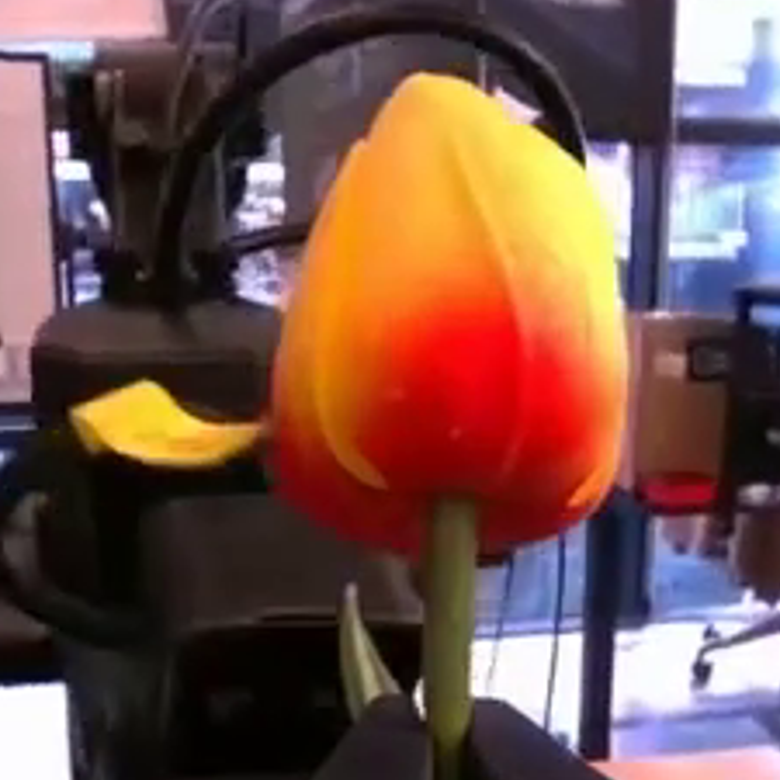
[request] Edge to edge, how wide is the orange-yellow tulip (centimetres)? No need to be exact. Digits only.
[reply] 3
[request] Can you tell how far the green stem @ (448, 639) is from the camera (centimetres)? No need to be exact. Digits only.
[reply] 10
